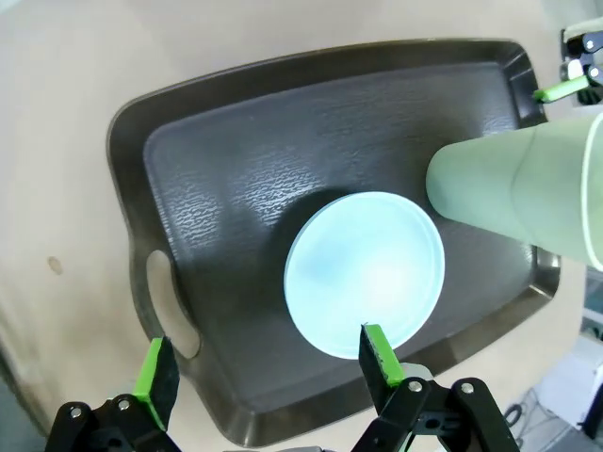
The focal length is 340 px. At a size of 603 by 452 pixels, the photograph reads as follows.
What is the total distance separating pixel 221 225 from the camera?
244 mm

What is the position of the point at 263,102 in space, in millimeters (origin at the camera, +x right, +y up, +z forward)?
(-23, 96, 238)

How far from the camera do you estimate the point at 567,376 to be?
135.5cm

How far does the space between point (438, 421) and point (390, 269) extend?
137mm

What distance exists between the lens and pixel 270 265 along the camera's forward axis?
0.256 metres

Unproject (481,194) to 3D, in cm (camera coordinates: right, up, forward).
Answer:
(12.8, 2.6, 21.0)

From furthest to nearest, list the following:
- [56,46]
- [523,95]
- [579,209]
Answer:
[523,95]
[56,46]
[579,209]

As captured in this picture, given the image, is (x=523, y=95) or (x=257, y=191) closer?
(x=257, y=191)

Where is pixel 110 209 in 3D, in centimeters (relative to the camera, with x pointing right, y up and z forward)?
(-13.6, 1.7, 22.9)

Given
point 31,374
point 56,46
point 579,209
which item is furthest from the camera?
point 31,374

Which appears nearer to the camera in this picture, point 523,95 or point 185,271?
point 185,271

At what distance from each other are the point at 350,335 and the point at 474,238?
0.163 metres

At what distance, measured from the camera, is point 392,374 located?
0.104m

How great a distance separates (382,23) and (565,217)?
0.215 metres

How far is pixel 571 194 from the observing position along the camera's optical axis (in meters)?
0.133

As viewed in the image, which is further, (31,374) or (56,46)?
(31,374)

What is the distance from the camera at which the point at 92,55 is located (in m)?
0.206

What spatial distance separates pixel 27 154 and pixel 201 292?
0.590 ft

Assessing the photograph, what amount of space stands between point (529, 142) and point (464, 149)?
0.070m

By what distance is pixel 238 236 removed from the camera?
248 mm

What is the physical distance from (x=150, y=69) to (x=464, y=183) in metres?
0.247

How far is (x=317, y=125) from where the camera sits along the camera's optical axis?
0.813ft

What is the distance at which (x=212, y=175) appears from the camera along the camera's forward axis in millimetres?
238
